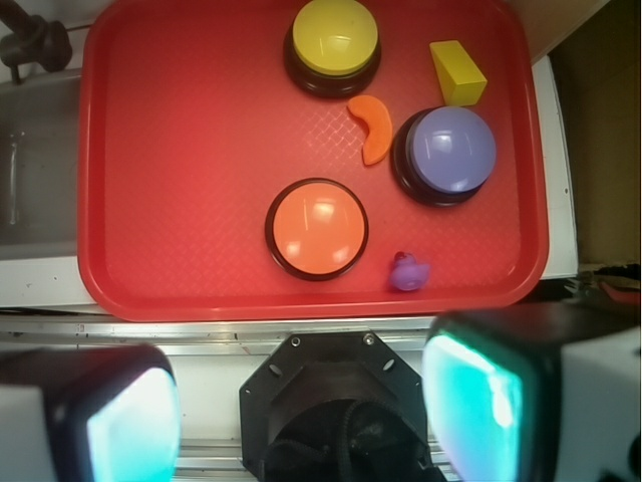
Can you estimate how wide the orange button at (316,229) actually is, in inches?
3.2
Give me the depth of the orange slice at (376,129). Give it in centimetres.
28.5
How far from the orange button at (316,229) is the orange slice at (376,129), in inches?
4.2
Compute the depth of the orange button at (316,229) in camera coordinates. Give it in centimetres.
25.7
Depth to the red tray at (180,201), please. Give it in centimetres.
28.7
